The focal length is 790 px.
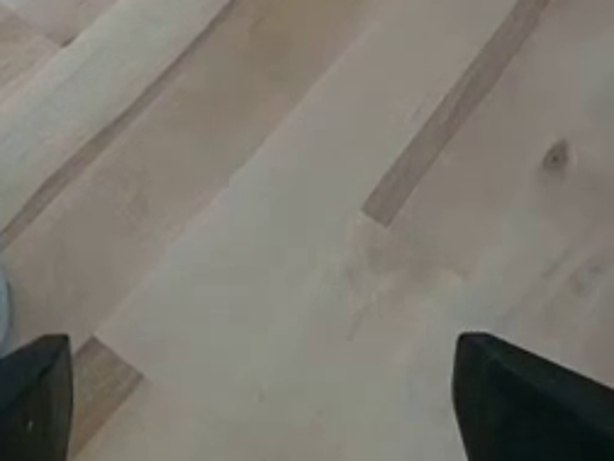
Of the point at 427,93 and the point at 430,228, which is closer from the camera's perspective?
the point at 430,228

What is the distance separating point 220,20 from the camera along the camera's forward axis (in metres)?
0.323

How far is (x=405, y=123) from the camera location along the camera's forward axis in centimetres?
31.3

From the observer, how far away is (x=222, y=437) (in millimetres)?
242

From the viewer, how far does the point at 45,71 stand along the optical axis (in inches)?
11.64

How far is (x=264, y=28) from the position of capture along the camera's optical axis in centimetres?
32.5

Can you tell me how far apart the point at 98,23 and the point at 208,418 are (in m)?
0.167

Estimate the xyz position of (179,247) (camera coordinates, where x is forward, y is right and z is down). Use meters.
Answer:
(0.271, -0.045, 0.006)

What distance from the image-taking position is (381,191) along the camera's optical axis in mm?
296

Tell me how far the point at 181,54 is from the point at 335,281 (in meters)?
0.111

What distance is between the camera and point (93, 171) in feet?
0.914

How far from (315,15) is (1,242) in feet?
0.525

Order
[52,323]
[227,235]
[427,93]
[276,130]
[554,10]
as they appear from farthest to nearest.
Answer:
[554,10] > [427,93] > [276,130] > [227,235] > [52,323]

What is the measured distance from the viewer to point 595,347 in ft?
0.919

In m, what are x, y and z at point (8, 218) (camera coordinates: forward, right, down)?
(0.264, -0.104, -0.004)

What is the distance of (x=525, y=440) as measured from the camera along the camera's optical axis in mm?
91

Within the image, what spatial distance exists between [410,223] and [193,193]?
7.9 centimetres

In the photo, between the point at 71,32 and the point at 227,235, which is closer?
the point at 227,235

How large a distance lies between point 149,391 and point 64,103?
11.7 cm

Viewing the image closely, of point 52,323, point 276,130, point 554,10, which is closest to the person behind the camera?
point 52,323

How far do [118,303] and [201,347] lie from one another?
31 mm

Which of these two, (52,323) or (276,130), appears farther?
(276,130)

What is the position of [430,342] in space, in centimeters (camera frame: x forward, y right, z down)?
(27.0, 3.9, 3.7)
